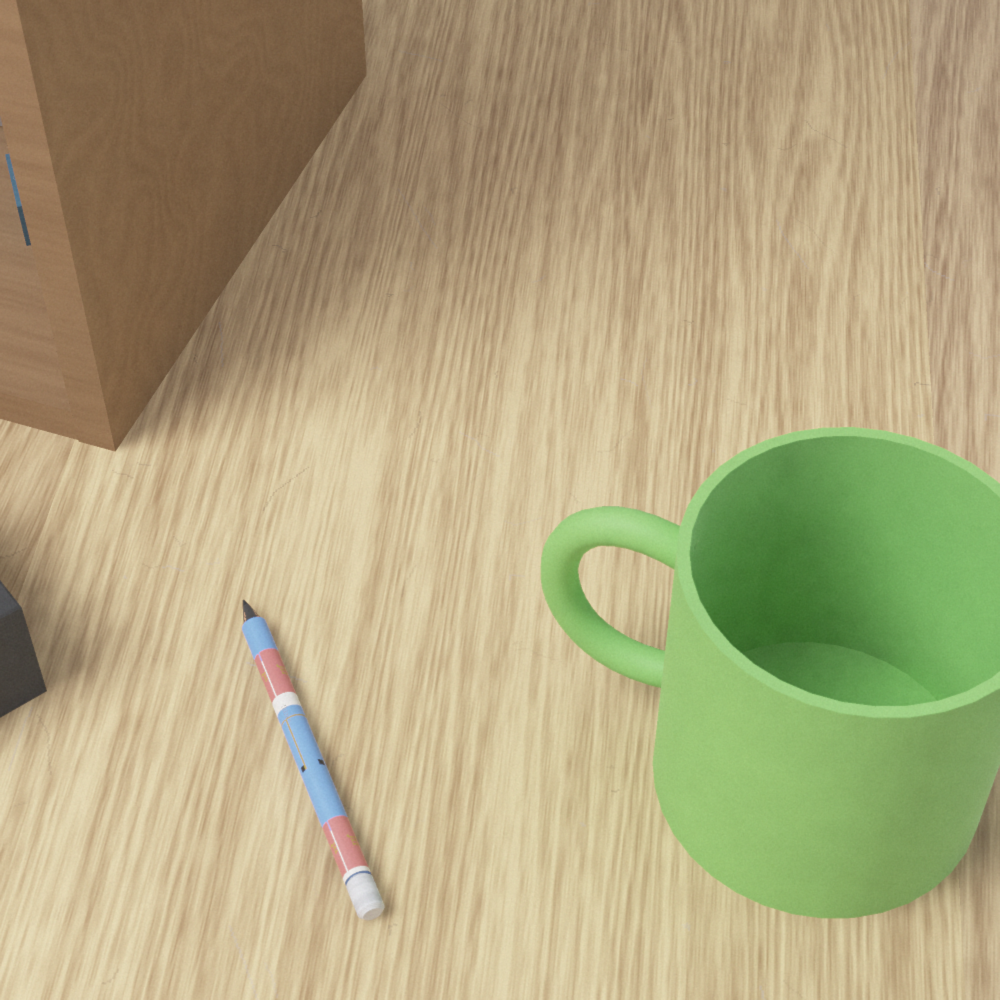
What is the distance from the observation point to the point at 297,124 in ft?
2.128

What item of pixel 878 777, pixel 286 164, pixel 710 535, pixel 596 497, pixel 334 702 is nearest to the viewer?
pixel 878 777

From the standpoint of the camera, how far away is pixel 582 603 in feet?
1.605

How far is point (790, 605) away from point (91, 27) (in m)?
0.240

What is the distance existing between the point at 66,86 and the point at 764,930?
0.279m

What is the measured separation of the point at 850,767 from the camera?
421 millimetres

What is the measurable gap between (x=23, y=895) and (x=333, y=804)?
0.080 m

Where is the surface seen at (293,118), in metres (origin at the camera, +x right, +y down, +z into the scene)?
(-0.070, -0.130, 0.644)

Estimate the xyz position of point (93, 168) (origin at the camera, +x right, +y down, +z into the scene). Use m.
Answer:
(-0.111, -0.090, 0.515)

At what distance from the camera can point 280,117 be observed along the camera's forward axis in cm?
63.2

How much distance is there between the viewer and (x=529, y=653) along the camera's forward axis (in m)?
0.525

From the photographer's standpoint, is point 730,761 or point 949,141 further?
point 949,141

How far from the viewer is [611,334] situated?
2.001 ft

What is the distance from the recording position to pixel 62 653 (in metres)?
0.525

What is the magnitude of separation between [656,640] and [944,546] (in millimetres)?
91

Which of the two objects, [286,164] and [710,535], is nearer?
[710,535]

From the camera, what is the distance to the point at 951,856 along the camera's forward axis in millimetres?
470
